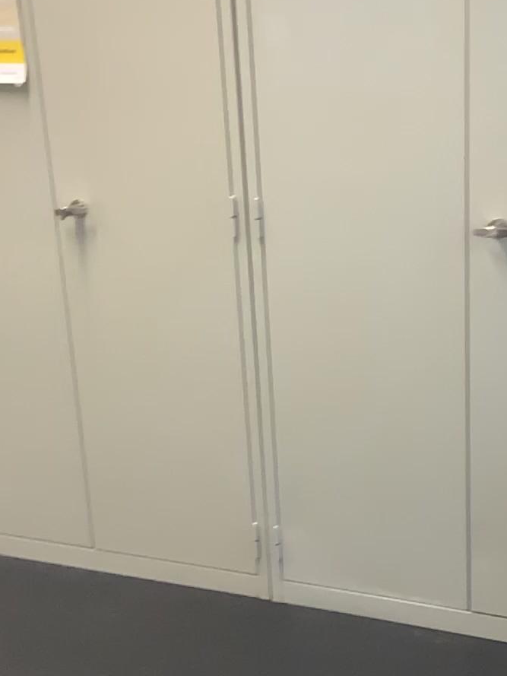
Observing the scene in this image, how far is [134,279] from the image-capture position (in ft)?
9.34

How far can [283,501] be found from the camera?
113 inches

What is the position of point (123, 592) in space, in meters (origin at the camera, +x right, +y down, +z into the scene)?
(-0.32, 0.63, 3.05)

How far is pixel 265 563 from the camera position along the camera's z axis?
2933 millimetres

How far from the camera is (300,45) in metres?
2.49

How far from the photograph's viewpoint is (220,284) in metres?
2.75

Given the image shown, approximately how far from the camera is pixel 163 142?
2702 millimetres

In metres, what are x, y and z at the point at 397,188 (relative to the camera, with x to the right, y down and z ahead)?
(0.30, -0.31, 2.50)

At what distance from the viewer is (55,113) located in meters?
2.80

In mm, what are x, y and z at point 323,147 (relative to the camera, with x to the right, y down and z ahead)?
(147, -400, 2547)

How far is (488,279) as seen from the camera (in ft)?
8.11

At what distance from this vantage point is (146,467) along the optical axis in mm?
3000
